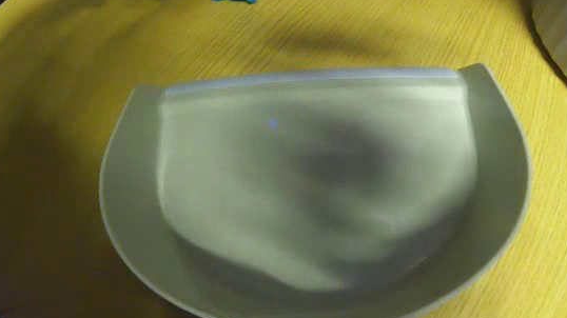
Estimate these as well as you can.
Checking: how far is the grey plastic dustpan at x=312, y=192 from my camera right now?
Approx. 16.3 centimeters

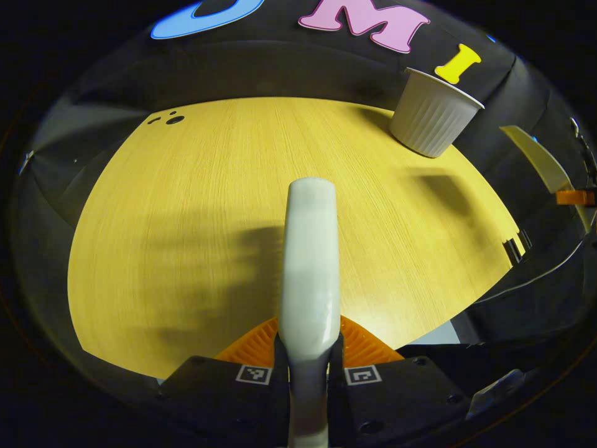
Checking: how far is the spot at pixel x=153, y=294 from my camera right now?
Approx. 17.6 centimeters

